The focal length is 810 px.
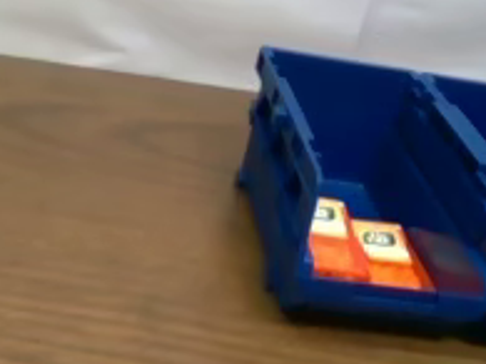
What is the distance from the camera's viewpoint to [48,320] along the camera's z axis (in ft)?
1.176

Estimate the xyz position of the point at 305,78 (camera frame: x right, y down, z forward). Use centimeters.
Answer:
(3.5, -6.1, 49.5)

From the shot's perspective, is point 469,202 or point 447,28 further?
point 447,28

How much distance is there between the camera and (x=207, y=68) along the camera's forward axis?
2.007 feet

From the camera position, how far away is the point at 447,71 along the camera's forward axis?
0.640 meters

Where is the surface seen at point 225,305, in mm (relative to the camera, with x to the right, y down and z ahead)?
(-10, 61, 403)

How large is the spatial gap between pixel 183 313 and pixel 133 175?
0.415 feet

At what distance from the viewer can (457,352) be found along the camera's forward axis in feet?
1.375

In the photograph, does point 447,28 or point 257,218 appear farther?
point 447,28

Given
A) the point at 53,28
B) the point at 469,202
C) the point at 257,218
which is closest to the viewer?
the point at 469,202

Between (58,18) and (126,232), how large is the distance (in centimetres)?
21.4

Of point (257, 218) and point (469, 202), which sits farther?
point (257, 218)

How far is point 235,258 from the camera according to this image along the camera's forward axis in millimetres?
440

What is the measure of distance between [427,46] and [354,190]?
0.528ft

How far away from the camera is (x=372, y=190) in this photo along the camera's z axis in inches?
20.45

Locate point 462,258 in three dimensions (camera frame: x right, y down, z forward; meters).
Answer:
(0.103, 0.037, 0.411)

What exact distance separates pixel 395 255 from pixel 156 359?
0.440 feet

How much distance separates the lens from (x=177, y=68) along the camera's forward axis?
60.8 cm

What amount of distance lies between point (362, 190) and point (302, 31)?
0.144 metres

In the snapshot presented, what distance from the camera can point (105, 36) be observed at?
58.7 cm

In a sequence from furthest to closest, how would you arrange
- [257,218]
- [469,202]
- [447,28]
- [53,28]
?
[447,28] → [53,28] → [257,218] → [469,202]

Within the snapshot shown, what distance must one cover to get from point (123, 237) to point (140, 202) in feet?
0.130

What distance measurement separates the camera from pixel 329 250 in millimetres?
405
